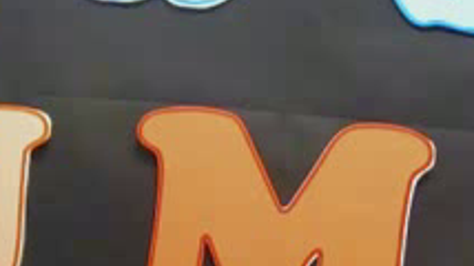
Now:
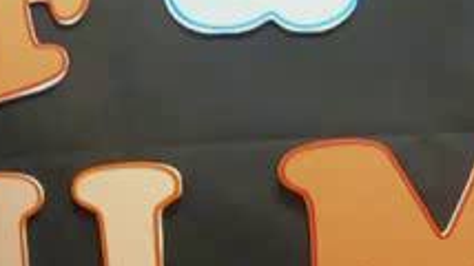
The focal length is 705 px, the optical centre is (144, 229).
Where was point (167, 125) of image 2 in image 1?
[54, 78]
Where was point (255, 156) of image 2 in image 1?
[122, 113]
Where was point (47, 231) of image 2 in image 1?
out of view
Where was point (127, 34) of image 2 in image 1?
out of view
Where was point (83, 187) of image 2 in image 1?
out of view
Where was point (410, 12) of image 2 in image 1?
out of view
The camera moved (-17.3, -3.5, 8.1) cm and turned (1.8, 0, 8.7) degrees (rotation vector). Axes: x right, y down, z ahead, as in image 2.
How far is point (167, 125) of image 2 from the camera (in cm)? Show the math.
Match in image 1: (54, 78)
Lens distortion: too large to triangulate
Estimated depth ≈ 79.0 cm
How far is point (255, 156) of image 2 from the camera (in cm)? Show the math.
Match in image 1: (122, 113)
Lens distortion: too large to triangulate
Estimated depth ≈ 76.8 cm
